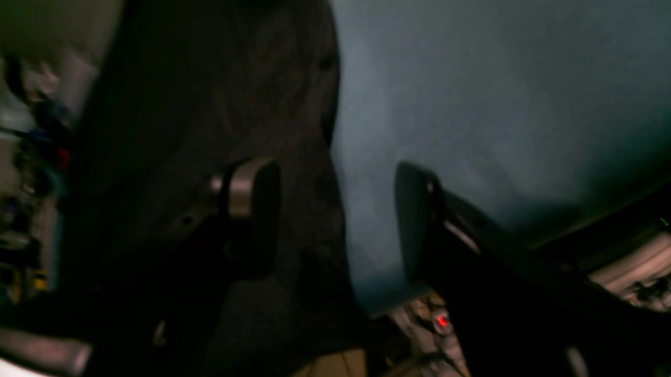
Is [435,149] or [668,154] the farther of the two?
[435,149]

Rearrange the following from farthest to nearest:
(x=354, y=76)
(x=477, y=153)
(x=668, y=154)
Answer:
(x=354, y=76) → (x=477, y=153) → (x=668, y=154)

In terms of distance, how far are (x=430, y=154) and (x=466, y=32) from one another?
60 millimetres

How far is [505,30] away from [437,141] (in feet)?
0.180

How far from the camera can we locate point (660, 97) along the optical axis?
92 mm

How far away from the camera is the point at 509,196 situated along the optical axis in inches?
4.48

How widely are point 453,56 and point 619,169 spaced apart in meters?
0.081

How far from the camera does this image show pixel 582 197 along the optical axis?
100 millimetres

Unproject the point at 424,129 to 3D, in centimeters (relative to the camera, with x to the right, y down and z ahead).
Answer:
(4.4, -2.9, 14.2)

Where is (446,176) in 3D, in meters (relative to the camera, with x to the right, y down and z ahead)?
(0.050, -0.006, 0.130)

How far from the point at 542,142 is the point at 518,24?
53 mm

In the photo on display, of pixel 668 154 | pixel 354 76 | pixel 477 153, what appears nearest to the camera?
pixel 668 154

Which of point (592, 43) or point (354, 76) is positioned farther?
point (354, 76)

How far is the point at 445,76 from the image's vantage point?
13.9cm

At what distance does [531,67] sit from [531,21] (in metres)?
0.020

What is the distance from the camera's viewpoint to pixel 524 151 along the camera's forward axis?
11.4 centimetres

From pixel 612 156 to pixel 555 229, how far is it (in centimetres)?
3.0

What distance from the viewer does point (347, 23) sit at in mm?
181

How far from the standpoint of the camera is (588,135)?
102 millimetres

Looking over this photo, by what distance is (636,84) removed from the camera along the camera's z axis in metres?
0.096

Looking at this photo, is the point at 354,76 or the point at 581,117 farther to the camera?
the point at 354,76

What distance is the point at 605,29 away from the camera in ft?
0.339

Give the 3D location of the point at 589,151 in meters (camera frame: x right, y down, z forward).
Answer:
(0.090, -0.013, 0.101)
